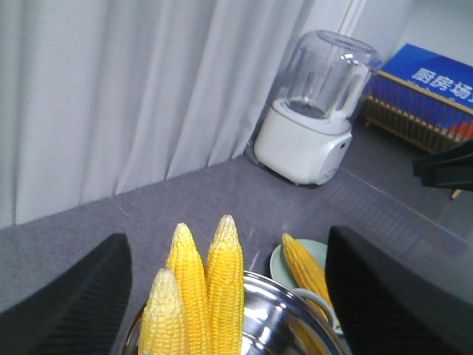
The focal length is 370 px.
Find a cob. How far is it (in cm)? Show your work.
Location: (224, 266)
Edge pixels: (207, 285), (243, 284)
Span in the image = sqrt((243 - 207)^2 + (285 - 284)^2) = 36 px
True span: about 4.0 cm
Distance from the camera = focal length * true span / span in the image = 370 * 4.0 / 36 = 41.1 cm
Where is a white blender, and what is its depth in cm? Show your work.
Location: (303, 140)
Edge pixels: (286, 93), (352, 123)
Span in the image = sqrt((352 - 286)^2 + (123 - 93)^2) = 72 px
True span: about 18.8 cm
Distance from the camera = focal length * true span / span in the image = 370 * 18.8 / 72 = 96.6 cm
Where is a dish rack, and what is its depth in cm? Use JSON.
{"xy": [426, 118], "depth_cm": 121.1}
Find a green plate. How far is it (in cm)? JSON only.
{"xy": [281, 275], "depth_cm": 65.3}
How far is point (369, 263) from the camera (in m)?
0.09
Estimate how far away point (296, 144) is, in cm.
90.3
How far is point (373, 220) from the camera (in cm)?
91.6
